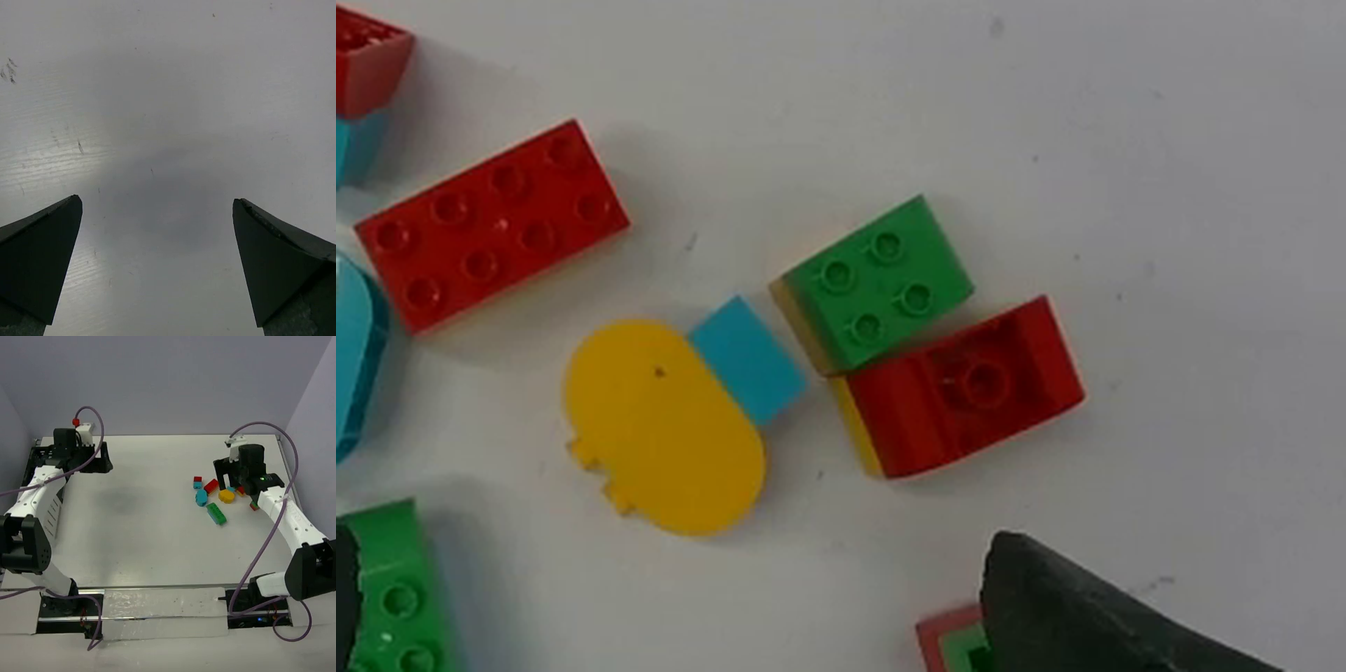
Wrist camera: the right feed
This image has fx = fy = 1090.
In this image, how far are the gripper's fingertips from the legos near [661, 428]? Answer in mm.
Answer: About 141 mm.
